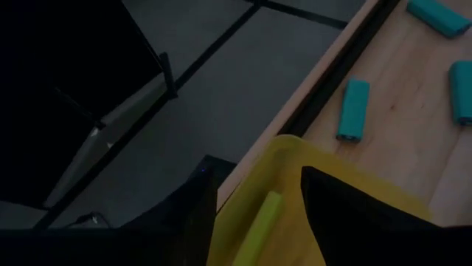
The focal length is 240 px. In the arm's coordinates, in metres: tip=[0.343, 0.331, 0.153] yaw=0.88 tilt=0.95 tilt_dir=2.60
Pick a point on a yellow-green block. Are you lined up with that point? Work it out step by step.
Yellow-green block: pixel (259, 224)
Spot straight below the gripper: (279, 235)
Offset right in the image ≈ -0.015 m
Offset up in the image ≈ 0.006 m
Image right, in the arm's axes = (cos(yaw), sin(yaw)) = (cos(0.88), sin(0.88)) = (0.637, 0.771)
Image up, in the arm's axes = (-sin(yaw), cos(yaw)) = (-0.771, 0.637)
Move = offset right × image right + offset up × image up = -0.015 × (0.637, 0.771) + 0.006 × (-0.771, 0.637) = (-0.014, -0.008) m
New position = tip + move = (0.343, 0.331) + (-0.014, -0.008) = (0.329, 0.323) m
Length of the move = √((-0.014)² + (-0.008)²) = 0.016 m
Lined up (within 0.02 m)? 0.016 < 0.02, so yes
